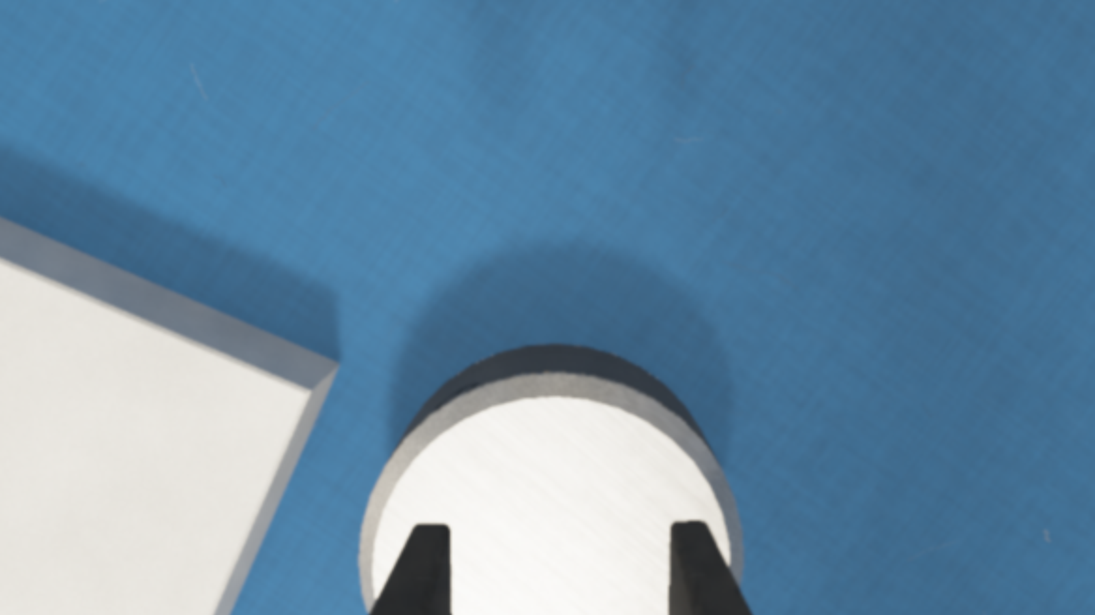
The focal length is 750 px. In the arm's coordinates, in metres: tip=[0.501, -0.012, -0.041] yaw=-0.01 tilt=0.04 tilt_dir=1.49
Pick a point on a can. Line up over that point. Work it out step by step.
Can: at (552, 510)
Spot straight below the gripper: (560, 435)
Error right in the picture ≈ -0.002 m
Error up in the picture ≈ -0.017 m
Picture right, in the arm's axes = (cos(yaw), sin(yaw)) = (cos(-0.01), sin(-0.01)) = (1.000, -0.010)
Picture up, in the arm's axes = (-sin(yaw), cos(yaw)) = (0.010, 1.000)
Move = error right × picture right + error up × picture up = -0.002 × (1.000, -0.010) + (-0.017) × (0.010, 1.000) = (-0.002, -0.017) m
Goal = tip + move = (0.501, -0.012) + (-0.002, -0.017) = (0.499, -0.029) m
Distance to move = √((-0.002)² + (-0.017)²) = 0.017 m
Already lined up (within 0.02 m)? 0.017 < 0.02, so yes
